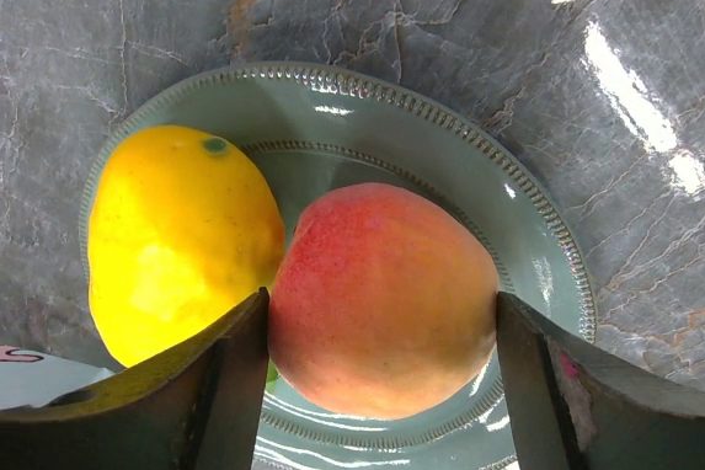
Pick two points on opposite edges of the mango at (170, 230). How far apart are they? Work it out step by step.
True span ≈ 6.0 cm
Opposite edges: (89, 274), (264, 181)
Span in the image = √((264 - 89)² + (274 - 181)²) = 198 px
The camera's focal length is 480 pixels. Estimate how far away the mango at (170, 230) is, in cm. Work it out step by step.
Distance = focal length × true span / span in the image = 480 × 6.0 / 198 = 14.5 cm
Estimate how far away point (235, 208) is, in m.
0.14
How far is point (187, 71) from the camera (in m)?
0.18
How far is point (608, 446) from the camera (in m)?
0.07
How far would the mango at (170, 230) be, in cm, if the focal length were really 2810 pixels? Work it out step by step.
Distance = focal length × true span / span in the image = 2810 × 6.0 / 198 = 85.2 cm
